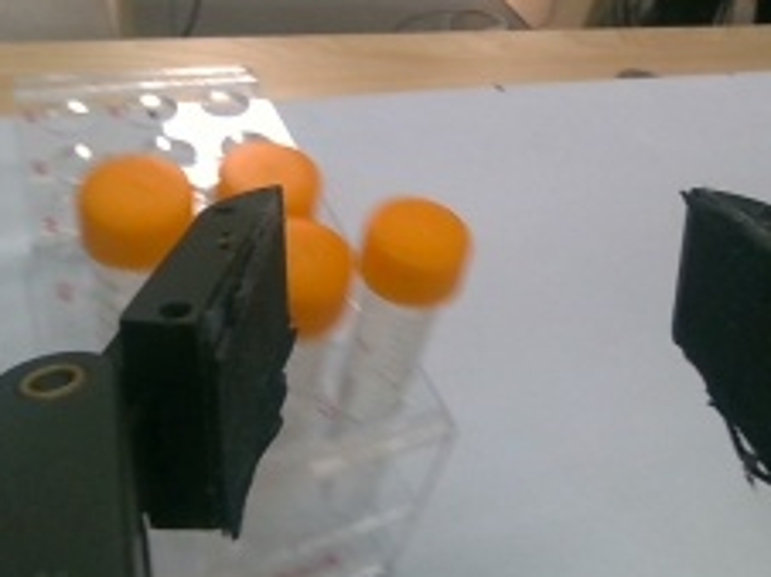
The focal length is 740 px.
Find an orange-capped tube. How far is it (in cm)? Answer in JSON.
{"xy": [260, 165], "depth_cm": 14.4}
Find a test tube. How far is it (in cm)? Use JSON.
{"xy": [417, 233], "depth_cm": 14.0}
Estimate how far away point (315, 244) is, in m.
0.132
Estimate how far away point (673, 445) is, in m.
0.270
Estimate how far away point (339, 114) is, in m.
0.386
